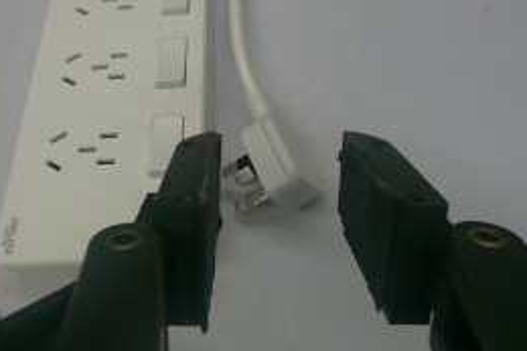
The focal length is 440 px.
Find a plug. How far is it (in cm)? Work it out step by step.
Location: (274, 167)
Endpoints: (246, 129), (284, 205)
Apparent size = √((284 - 246)² + (205 - 129)²) = 85 px
True size ≈ 3.5 cm
Distance = focal length · true size / apparent size = 440 · 3.5 / 85 = 18.1 cm
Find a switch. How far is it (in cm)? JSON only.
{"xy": [167, 132], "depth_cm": 19.2}
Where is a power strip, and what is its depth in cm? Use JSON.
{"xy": [122, 82], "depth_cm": 20.8}
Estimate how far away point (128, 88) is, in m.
0.21
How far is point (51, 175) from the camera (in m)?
0.19
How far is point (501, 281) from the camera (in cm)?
6.0
